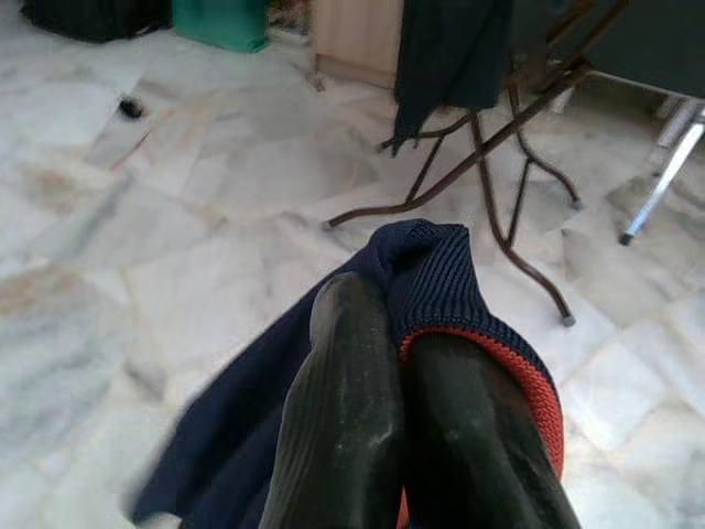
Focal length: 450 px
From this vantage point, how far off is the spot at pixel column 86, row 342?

Its depth is about 87.7 centimeters.

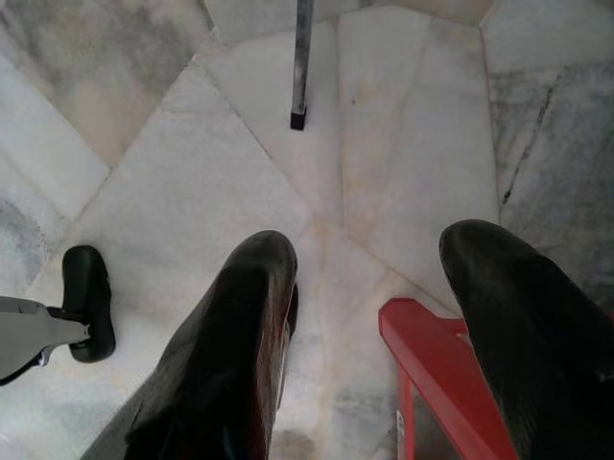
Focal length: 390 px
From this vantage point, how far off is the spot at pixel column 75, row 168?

Its depth is about 64.6 centimeters.

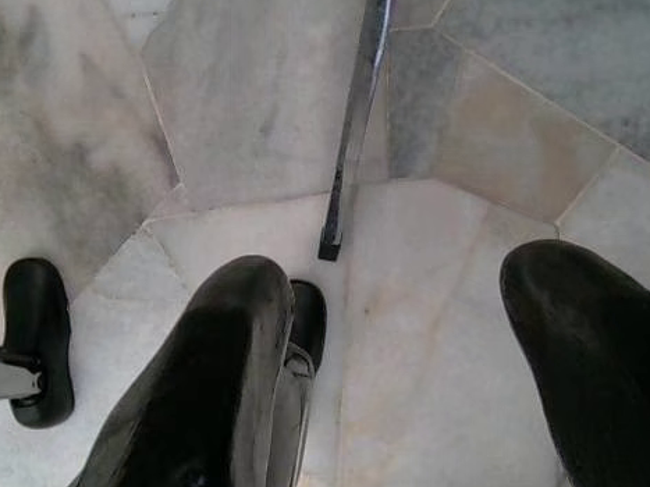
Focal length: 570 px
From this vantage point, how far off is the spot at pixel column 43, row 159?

Its depth is about 64.0 centimeters.

